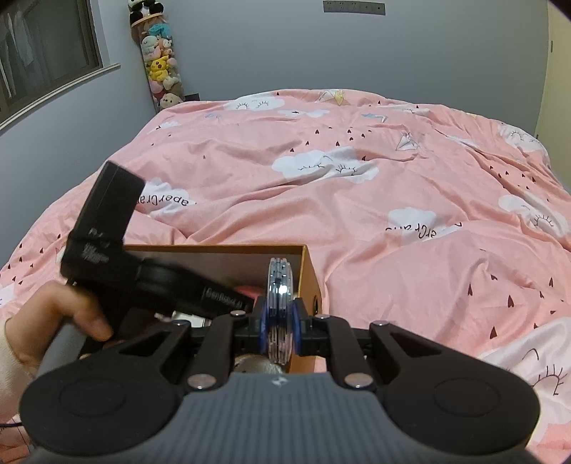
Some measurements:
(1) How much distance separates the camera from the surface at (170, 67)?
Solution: 165 centimeters
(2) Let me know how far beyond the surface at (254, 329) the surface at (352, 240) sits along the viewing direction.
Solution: 32 centimeters
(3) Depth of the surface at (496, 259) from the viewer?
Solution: 26 centimeters
